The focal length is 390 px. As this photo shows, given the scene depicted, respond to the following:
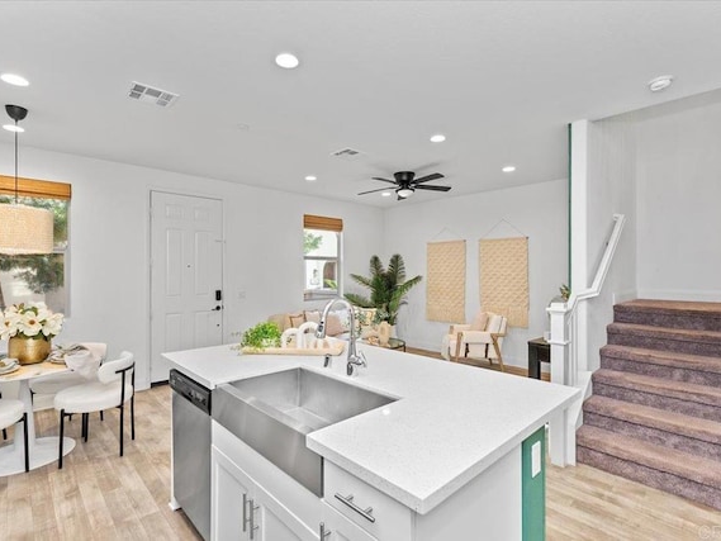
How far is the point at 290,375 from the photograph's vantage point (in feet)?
6.91

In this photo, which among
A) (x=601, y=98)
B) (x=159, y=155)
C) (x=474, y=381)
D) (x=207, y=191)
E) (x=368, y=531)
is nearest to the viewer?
(x=368, y=531)

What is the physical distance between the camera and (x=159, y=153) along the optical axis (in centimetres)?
413

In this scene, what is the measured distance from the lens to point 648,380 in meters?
3.12

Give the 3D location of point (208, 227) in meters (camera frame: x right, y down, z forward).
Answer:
(-2.00, -0.57, 5.16)

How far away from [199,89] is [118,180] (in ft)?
8.06

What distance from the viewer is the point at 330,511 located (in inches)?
46.2

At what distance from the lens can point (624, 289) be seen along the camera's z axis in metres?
4.23

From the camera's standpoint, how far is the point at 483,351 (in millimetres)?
5275

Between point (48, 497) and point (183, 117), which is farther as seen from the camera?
point (183, 117)

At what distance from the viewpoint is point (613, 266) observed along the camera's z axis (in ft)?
12.6

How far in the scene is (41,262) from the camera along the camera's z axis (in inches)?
158

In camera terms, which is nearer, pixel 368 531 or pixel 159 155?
pixel 368 531

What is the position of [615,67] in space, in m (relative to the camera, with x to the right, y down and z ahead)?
(1.53, -1.22, 2.38)

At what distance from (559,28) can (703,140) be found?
361 cm

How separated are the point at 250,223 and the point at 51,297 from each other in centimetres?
244

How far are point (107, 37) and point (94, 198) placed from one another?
276 centimetres

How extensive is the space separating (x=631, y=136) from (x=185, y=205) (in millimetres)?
5314

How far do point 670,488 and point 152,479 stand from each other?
3392 mm

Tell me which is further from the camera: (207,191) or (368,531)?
(207,191)

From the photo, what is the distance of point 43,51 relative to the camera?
2.19 m

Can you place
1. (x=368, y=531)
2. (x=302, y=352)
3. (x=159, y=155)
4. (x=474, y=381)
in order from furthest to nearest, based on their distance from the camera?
(x=159, y=155), (x=302, y=352), (x=474, y=381), (x=368, y=531)

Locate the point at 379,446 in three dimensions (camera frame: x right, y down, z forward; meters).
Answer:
(0.05, 0.51, 1.15)
